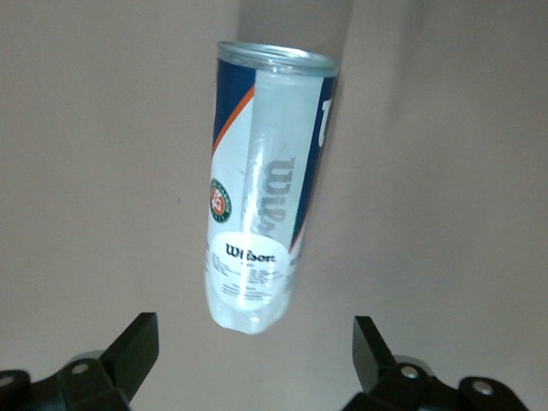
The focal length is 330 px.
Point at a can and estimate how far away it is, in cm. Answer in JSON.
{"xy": [275, 89], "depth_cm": 17.5}
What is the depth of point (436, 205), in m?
0.269
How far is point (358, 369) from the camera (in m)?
0.141
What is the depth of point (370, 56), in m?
0.224
